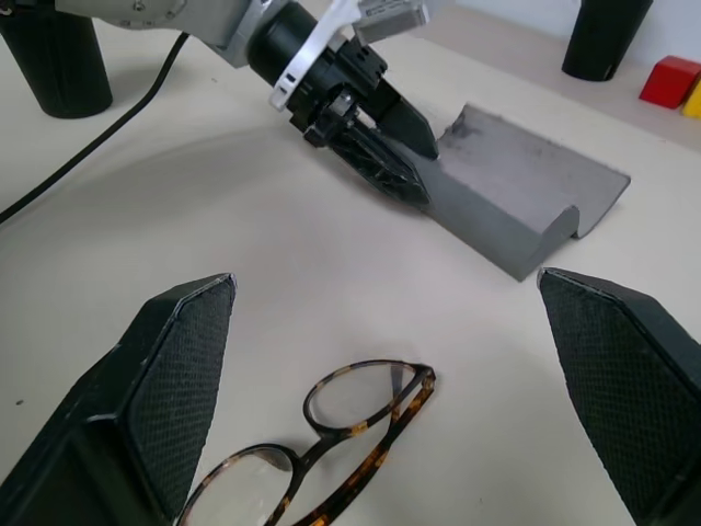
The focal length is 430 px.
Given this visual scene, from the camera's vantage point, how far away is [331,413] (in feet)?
0.636

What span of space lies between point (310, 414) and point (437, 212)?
0.519 ft

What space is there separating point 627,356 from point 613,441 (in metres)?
0.016

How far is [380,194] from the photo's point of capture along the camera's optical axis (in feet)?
1.016

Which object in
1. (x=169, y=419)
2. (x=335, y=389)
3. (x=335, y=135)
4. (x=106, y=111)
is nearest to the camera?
(x=169, y=419)

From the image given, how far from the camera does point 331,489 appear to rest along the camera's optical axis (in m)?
0.170

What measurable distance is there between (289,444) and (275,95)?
196 millimetres

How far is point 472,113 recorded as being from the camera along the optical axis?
0.345 m

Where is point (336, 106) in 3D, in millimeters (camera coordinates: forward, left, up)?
(255, 5, 92)

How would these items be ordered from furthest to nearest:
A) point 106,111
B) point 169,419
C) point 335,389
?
point 106,111 → point 335,389 → point 169,419

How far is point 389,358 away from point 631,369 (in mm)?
152

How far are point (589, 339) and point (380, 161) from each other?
204mm

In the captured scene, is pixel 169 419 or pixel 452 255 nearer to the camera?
pixel 169 419

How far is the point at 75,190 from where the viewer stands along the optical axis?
300 millimetres

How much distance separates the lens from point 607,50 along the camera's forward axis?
48.1 centimetres

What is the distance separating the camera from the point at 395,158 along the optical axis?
273mm

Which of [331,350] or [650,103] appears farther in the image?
[650,103]

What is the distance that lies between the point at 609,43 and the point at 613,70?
3.5 centimetres

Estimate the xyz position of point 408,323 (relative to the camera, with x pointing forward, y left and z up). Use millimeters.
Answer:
(230, -34, -33)

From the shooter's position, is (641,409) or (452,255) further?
(452,255)

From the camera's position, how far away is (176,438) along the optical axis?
0.225ft

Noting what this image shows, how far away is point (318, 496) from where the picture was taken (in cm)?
16.8

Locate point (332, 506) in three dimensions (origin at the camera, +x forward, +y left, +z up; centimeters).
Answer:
(16.4, 0.5, -9.5)
